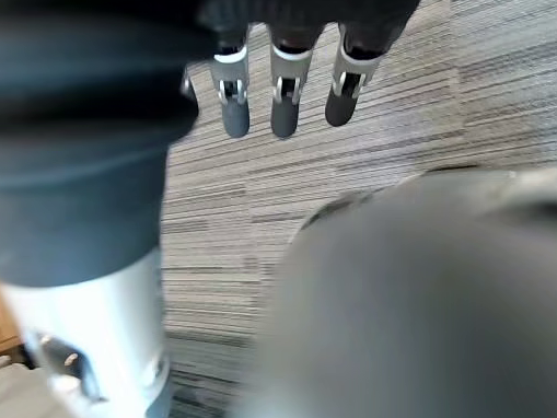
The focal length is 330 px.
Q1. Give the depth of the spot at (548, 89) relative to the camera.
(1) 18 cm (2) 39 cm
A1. 2

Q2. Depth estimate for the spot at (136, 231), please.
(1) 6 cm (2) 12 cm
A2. 1

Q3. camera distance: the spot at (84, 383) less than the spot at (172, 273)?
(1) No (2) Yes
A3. 2

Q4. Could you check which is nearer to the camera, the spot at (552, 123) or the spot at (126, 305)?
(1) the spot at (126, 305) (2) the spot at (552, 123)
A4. 1

